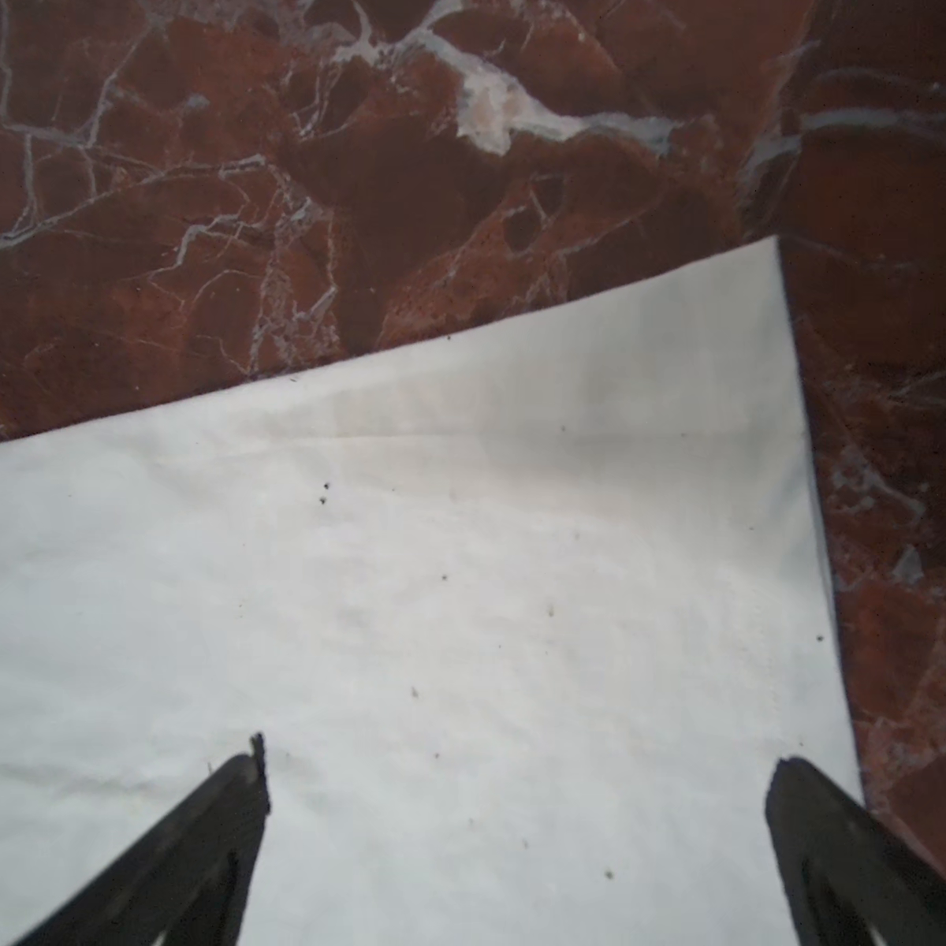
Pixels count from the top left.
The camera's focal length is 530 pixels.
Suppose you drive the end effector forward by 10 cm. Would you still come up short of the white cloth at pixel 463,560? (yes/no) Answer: No.
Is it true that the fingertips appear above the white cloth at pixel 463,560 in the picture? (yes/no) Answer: No.
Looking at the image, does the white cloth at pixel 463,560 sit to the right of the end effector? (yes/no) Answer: No.
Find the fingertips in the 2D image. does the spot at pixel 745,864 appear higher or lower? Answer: Lower.
